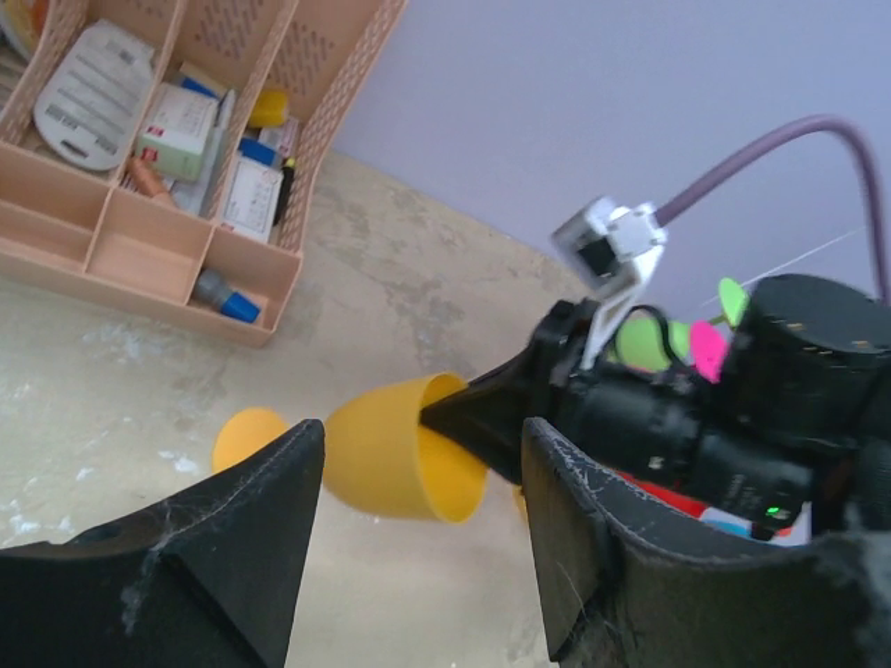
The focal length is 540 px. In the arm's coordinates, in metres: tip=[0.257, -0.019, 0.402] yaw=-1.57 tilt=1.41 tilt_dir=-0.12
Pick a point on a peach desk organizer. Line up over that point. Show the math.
Peach desk organizer: pixel (139, 208)
Going straight down, the gripper lands at: (141, 580)
Offset right in the image ≈ -0.089 m
Offset up in the image ≈ 0.274 m
Image right, in the arm's axes = (cos(yaw), sin(yaw)) = (cos(-1.57), sin(-1.57)) = (0.001, -1.000)
Image up, in the arm's axes = (-sin(yaw), cos(yaw)) = (1.000, 0.001)
Move = offset right · image right + offset up · image up = -0.089 · (0.001, -1.000) + 0.274 · (1.000, 0.001) = (0.274, 0.089) m
Goal = tip + move = (0.257, -0.019) + (0.274, 0.089) = (0.531, 0.070) m
Distance to move = √(0.274² + 0.089²) = 0.288 m
Already lined up (within 0.02 m)? 0.288 ≥ 0.02, so no
